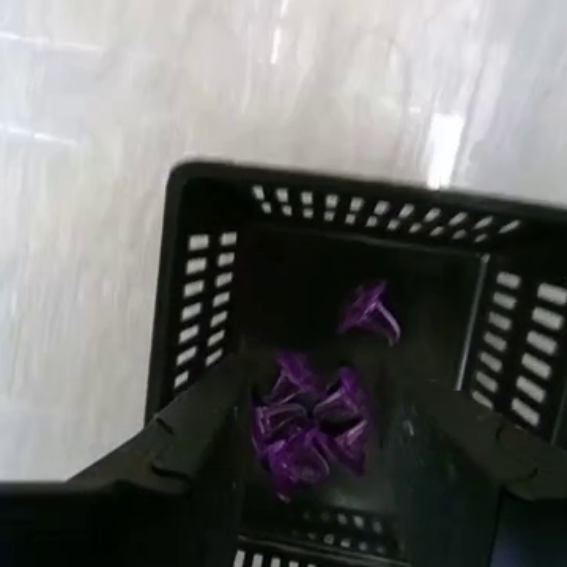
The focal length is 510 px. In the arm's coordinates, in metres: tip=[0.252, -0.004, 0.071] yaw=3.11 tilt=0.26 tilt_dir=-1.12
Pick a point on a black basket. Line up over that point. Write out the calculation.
Black basket: at (495, 265)
Spot straight below the gripper: (322, 316)
Offset right in the image ≈ 0.057 m
Offset up in the image ≈ 0.020 m
Image right, in the arm's axes = (cos(yaw), sin(yaw)) = (cos(3.11), sin(3.11)) = (-1.000, 0.032)
Image up, in the arm's axes = (-sin(yaw), cos(yaw)) = (-0.032, -1.000)
Move = offset right × image right + offset up × image up = 0.057 × (-1.000, 0.032) + 0.020 × (-0.032, -1.000) = (-0.058, -0.018) m
New position = tip + move = (0.252, -0.004) + (-0.058, -0.018) = (0.194, -0.022) m
Length of the move = √((-0.058)² + (-0.018)²) = 0.061 m
Lined up before the move (within 0.02 m)? 0.061 ≥ 0.02, so no
